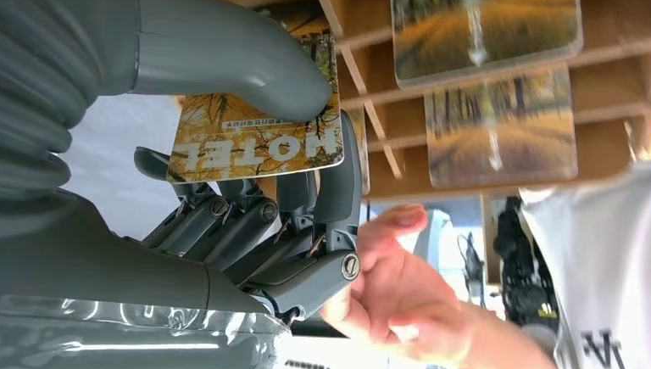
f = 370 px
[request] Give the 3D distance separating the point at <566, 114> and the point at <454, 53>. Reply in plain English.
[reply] From the point at <566, 114> to the point at <454, 53> it is 38mm.
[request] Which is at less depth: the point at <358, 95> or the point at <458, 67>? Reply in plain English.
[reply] Between the point at <358, 95> and the point at <458, 67>, the one more in the foreground is the point at <458, 67>.
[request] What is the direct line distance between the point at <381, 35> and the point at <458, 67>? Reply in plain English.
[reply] The Euclidean distance from the point at <381, 35> to the point at <458, 67> measures 24mm.
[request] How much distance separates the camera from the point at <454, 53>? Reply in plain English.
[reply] Relative to the camera, the point at <454, 53> sits at a depth of 87mm.
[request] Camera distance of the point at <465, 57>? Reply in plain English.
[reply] The distance from the camera to the point at <465, 57> is 86mm.
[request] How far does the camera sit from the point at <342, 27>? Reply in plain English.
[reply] The z-distance from the camera to the point at <342, 27> is 103mm.
